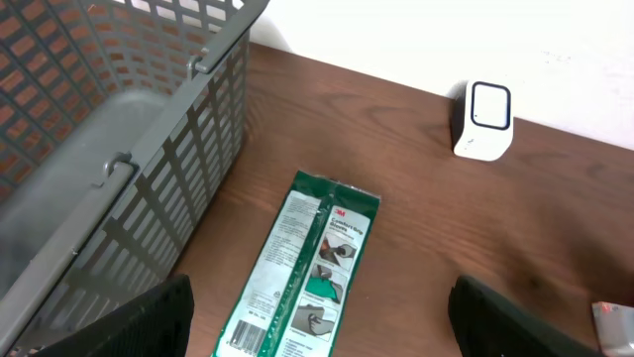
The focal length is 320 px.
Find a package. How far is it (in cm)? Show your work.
Position in the image: (282, 323)
Endpoints: (255, 262), (346, 292)
Apparent size = sqrt((346 - 255)**2 + (292 - 262)**2) = 96 px
Real size ~ 13.0 cm
Depth = focal length * real size / apparent size = 320 * 13.0 / 96 = 43.3 cm
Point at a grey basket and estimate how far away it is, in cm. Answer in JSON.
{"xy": [124, 68], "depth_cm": 49.3}
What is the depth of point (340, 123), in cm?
59.1
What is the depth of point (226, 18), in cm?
37.2
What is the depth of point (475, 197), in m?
0.547
